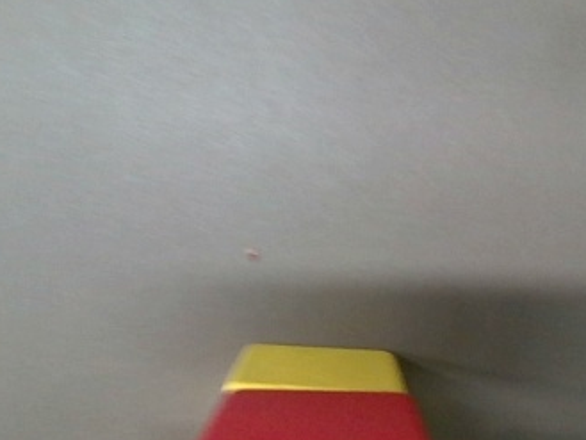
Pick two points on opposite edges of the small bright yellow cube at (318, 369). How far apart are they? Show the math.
Actual size ≈ 5.1 cm
Edge pixels: (232, 368), (401, 370)
Size in pixels = √((401 − 232)² + (370 − 368)²) = 169 px
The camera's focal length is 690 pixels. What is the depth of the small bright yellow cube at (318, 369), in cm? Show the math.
Depth = focal length × actual size ÷ size in pixels = 690 × 5.1 ÷ 169 = 20.8 cm
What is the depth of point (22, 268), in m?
0.23
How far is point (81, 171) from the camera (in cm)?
22.8
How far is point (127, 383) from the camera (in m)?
0.23
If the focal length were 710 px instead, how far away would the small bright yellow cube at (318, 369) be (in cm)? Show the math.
Depth = focal length × actual size ÷ size in pixels = 710 × 5.1 ÷ 169 = 21.4 cm
